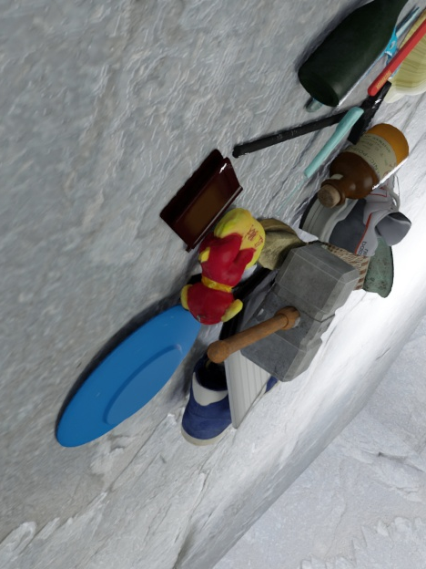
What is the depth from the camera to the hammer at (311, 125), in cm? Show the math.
Edge pixels: (233, 156), (389, 90)
True size across the view ≈ 19.7 cm
Apparent size = sqrt((389 - 233)^2 + (156 - 90)^2) = 169 px
Focal length ≈ 840 px
Depth = focal length * true size / apparent size = 840 * 19.7 / 169 = 97.9 cm
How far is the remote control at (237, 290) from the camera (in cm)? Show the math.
Edge pixels: (185, 279), (260, 278)
True size across the view ≈ 9.3 cm
Apparent size = sqrt((260 - 185)^2 + (279 - 278)^2) = 75 px
Depth = focal length * true size / apparent size = 840 * 9.3 / 75 = 104.2 cm
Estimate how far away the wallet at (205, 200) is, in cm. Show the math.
Edge pixels: (231, 163), (174, 232)
True size across the view ≈ 9.1 cm
Apparent size = sqrt((231 - 174)^2 + (232 - 163)^2) = 89 px
Depth = focal length * true size / apparent size = 840 * 9.1 / 89 = 85.9 cm
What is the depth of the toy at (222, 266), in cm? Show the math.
Edge pixels: (249, 210), (201, 323)
True size across the view ≈ 13.7 cm
Apparent size = sqrt((249 - 201)^2 + (323 - 210)^2) = 123 px
Depth = focal length * true size / apparent size = 840 * 13.7 / 123 = 93.6 cm
